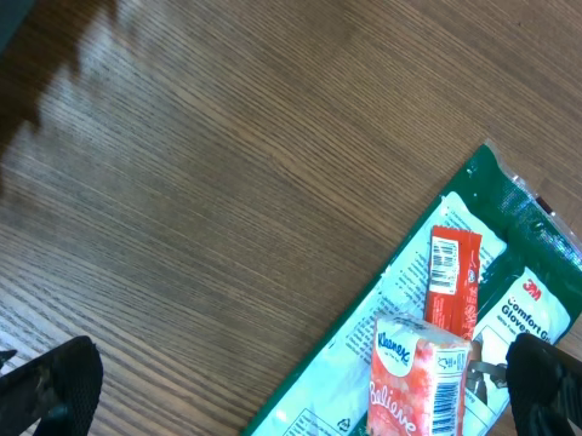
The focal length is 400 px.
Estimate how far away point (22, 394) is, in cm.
6.7
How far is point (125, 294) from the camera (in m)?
0.22
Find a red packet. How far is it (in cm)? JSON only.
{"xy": [455, 264], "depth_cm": 23.3}
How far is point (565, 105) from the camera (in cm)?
27.6
